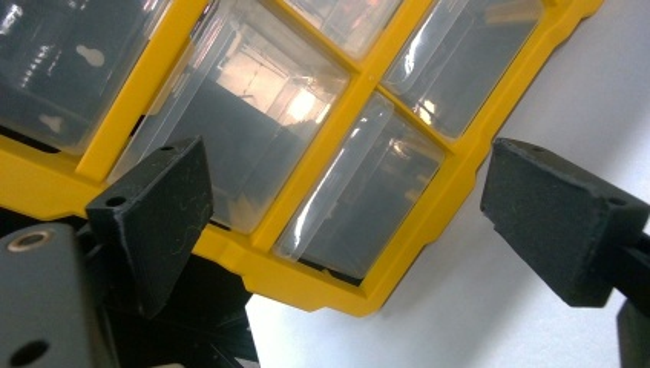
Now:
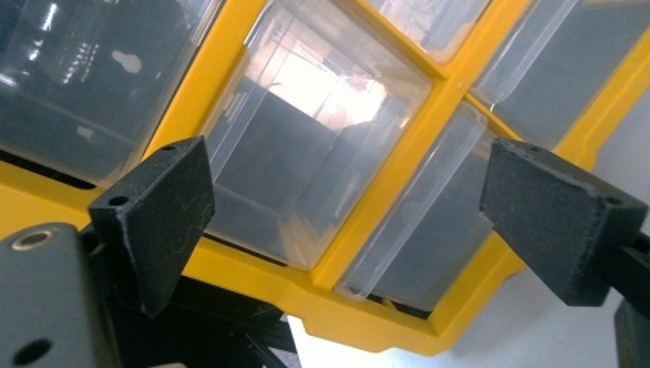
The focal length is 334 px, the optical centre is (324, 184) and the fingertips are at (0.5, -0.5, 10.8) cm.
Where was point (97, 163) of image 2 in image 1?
[60, 134]
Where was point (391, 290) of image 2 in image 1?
[326, 258]
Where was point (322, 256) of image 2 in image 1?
[260, 222]
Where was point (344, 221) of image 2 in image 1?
[278, 192]
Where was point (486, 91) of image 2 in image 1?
[394, 83]
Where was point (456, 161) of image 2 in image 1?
[369, 142]
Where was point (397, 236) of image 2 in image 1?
[324, 206]
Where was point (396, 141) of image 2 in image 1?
[320, 124]
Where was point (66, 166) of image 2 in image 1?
[32, 134]
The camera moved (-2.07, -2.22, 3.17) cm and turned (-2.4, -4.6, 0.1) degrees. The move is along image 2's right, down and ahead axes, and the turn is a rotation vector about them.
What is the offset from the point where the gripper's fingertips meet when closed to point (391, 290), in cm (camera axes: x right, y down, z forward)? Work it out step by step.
In image 1: (326, 258)
Lens distortion: small
Corrected for the turn = (326, 258) rotated by (2.4, 4.6, -0.1) degrees = (353, 244)
Disparity in y = 244 - 290 = -46 px
Pixels from centre = 244 - 184 = 60 px
Depth = (focal length * move down - pixels from centre * move ahead) / disparity = (334 * (-2.22) - 60 * 3.17) / (-46) = (-741.48 - 190.2) / (-46) = -931.68 / (-46) = 20.3 cm
Right of the camera = (x - centre x) * depth / focal length = (391 - 324) * 20.3 / 334 = 4.1 cm
Down from the camera = (y - centre y) * depth / focal length = (290 - 184) * 20.3 / 334 = 6.4 cm
From the fingertips = (right, down, depth) - fingertips = (4.1, 6.4, 20.3) - (0.5, -0.5, 10.8) = (3.6, 6.9, 9.5) cm
Between the fingers? no
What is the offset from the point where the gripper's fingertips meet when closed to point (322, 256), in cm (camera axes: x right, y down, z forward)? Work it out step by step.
In image 1: (260, 222)
Lens distortion: small
Corrected for the turn = (260, 222) rotated by (2.4, 4.6, -0.1) degrees = (288, 208)
Disparity in y = 208 - 256 = -48 px
Pixels from centre = 208 - 184 = 24 px
Depth = (focal length * move down - pixels from centre * move ahead) / disparity = (334 * (-2.22) - 24 * 3.17) / (-48) = (-741.48 - 76.08) / (-48) = -817.56 / (-48) = 17.0 cm
Right of the camera = (x - centre x) * depth / focal length = (322 - 324) * 17.0 / 334 = -0.1 cm
Down from the camera = (y - centre y) * depth / focal length = (256 - 184) * 17.0 / 334 = 3.7 cm
From the fingertips = (right, down, depth) - fingertips = (-0.1, 3.7, 17.0) - (0.5, -0.5, 10.8) = (-0.6, 4.2, 6.2) cm
Between the fingers? no
